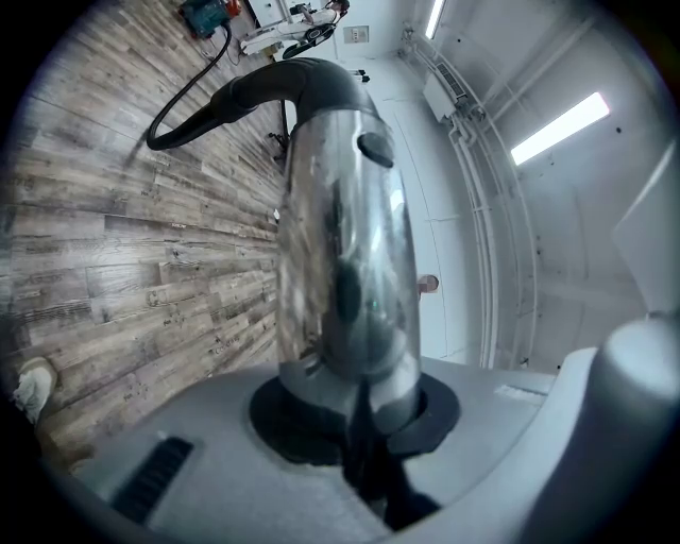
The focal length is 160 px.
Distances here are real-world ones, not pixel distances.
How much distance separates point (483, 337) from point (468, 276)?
1.07 metres

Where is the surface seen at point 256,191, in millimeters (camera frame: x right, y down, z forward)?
(-901, -800, 1423)

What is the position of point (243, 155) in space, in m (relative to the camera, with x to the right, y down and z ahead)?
(-0.980, -1.110, 1.210)

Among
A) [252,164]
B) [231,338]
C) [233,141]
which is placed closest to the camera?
[231,338]

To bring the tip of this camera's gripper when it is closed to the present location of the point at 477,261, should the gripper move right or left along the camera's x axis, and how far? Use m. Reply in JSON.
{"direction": "right", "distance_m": 2.277}

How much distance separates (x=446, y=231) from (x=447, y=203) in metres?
0.47

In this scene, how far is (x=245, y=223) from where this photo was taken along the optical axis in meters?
1.21

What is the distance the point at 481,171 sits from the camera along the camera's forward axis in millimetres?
1881

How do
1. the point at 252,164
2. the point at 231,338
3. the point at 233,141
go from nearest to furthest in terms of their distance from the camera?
the point at 231,338 < the point at 233,141 < the point at 252,164

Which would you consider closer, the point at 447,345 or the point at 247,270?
the point at 247,270

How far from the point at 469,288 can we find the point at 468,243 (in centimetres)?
76.9

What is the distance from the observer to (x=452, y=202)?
7.476 ft

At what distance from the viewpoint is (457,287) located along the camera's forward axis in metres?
2.40

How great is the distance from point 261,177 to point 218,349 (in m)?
1.71

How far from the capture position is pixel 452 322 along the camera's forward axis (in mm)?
2456

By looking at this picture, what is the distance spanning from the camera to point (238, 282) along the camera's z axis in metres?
1.02

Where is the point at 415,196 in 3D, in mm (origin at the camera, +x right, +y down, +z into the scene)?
(1127, -1188, 2321)

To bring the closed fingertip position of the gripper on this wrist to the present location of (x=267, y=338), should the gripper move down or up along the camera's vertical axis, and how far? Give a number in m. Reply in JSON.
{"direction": "down", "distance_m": 0.508}

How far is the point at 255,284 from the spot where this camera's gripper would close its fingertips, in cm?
133.3

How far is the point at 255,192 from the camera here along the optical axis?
4.593 feet

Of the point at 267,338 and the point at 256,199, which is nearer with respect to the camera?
the point at 267,338

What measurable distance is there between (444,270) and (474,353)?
190.1cm

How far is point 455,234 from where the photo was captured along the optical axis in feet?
7.62

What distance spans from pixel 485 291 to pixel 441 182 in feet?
6.22

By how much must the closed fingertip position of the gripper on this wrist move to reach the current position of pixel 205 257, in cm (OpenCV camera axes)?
(-82.0, -12.7, 65.4)

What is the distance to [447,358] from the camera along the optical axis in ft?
8.27
